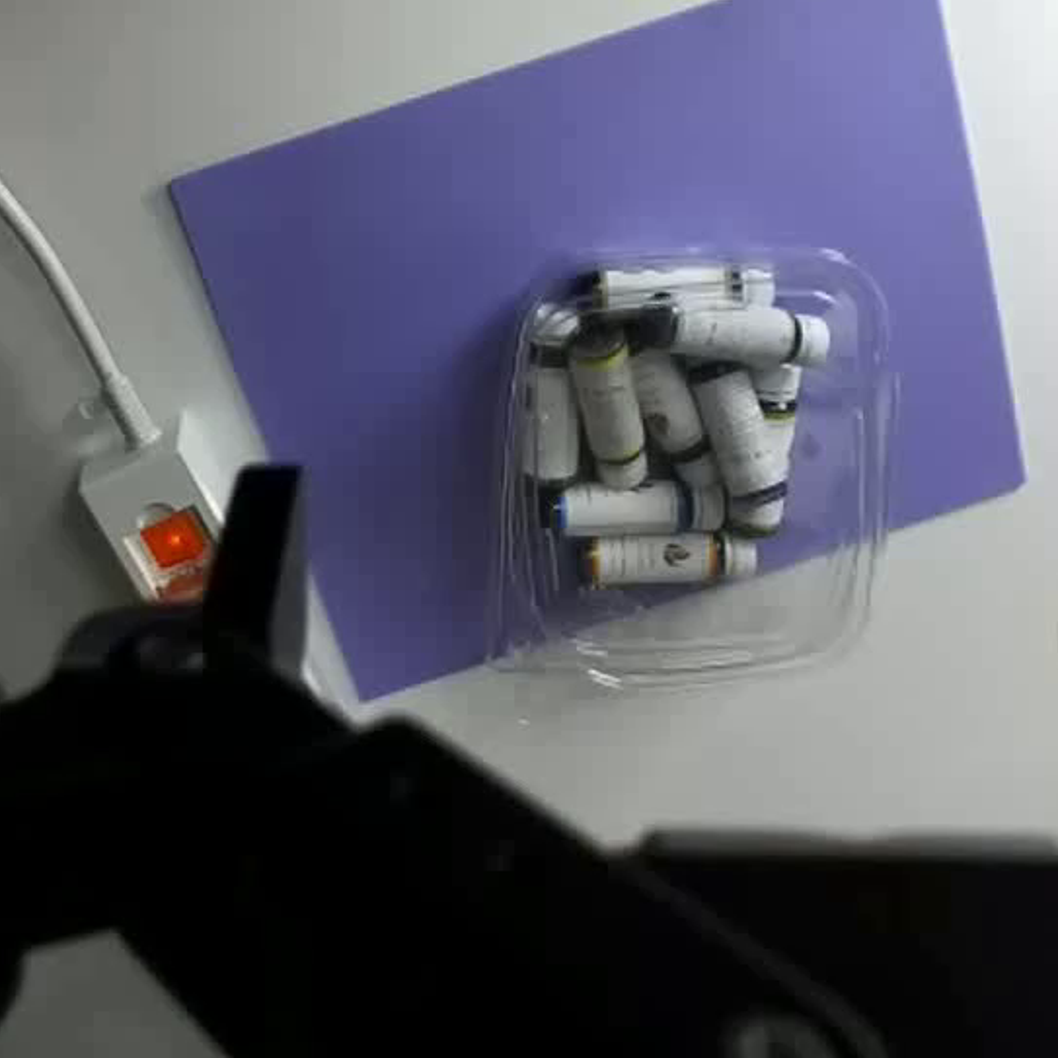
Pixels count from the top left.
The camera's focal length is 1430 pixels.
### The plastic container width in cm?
18.1 cm.

